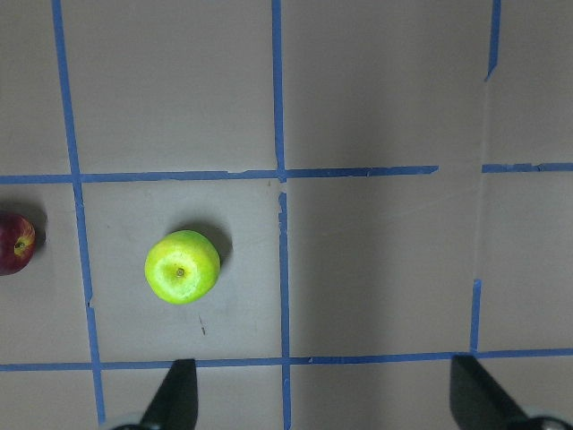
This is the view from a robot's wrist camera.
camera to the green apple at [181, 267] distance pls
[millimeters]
~448 millimeters

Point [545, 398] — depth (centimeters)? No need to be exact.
~54 centimeters

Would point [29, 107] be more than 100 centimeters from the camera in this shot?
No

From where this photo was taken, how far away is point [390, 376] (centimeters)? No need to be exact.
~53 centimeters

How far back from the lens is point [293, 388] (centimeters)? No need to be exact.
~53 centimeters

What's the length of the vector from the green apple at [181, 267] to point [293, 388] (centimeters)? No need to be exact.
~22 centimeters

